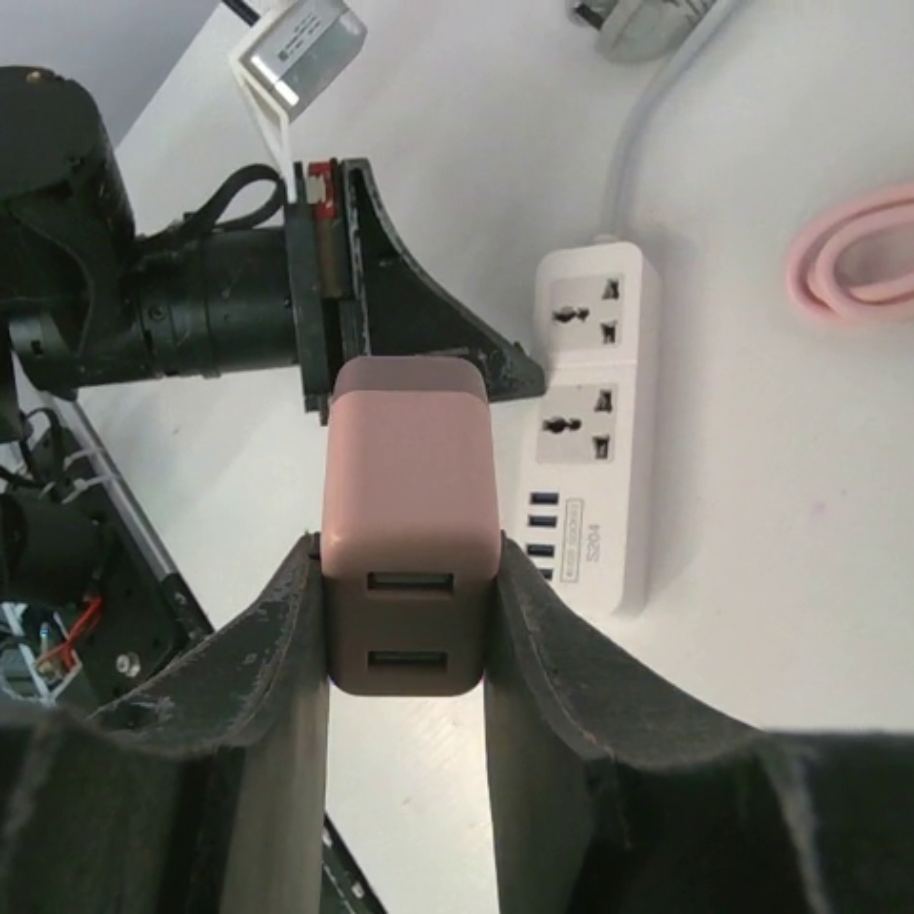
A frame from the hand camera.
Operator: 3.5 centimetres wide hole, the pink plug pass or not
Robot: Yes.
Operator: Given the pink plug and the strip, return the one closer to the camera.
Robot: I'd say the pink plug.
Operator: What's the physical length of the pink plug? A rough figure will do.
Robot: Maybe 6 centimetres.
